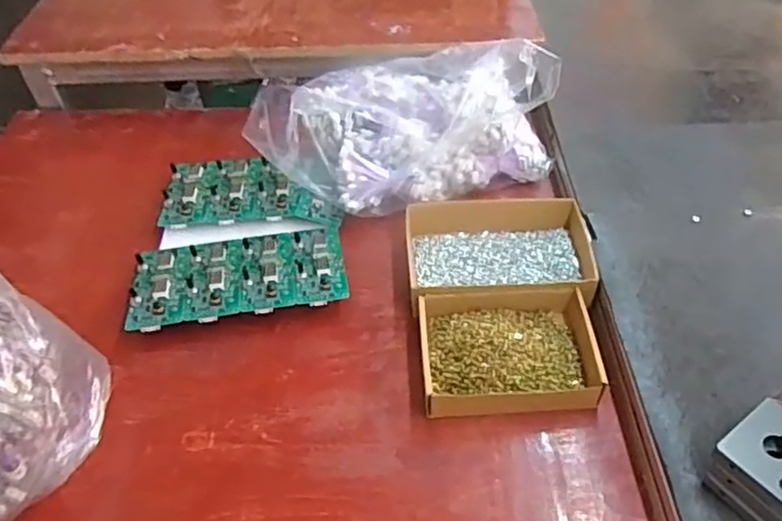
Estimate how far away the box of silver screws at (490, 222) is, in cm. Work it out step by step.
Edge pixels: (406, 253), (593, 252)
Actual span ≈ 22.0 cm
Span in pixels = √((593 − 406)² + (253 − 252)²) = 187 px
Focal length ≈ 610 px
Distance = focal length × actual span / span in pixels = 610 × 22.0 / 187 = 71.8 cm
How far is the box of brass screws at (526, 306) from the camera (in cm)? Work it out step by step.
Edge pixels: (420, 352), (600, 352)
Actual span ≈ 18.7 cm
Span in pixels = 600 − 420 = 180 px
Distance = focal length × actual span / span in pixels = 610 × 18.7 / 180 = 63.4 cm
